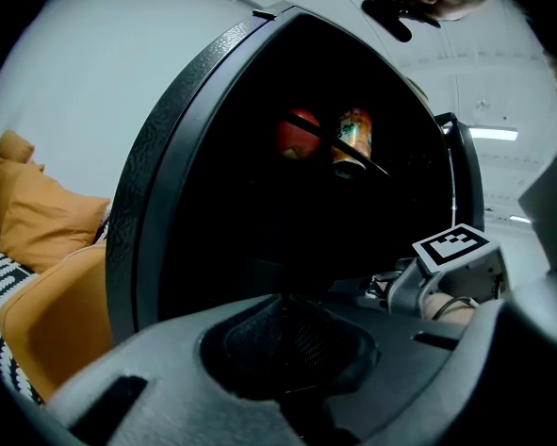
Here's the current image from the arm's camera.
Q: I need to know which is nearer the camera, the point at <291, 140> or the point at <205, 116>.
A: The point at <205, 116>
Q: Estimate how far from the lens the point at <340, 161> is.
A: Approximately 18.1 cm
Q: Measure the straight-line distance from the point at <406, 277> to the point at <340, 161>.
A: Approximately 16.3 cm
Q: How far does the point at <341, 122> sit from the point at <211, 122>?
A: Approximately 21.4 cm
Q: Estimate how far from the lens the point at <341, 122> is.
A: Approximately 18.3 cm
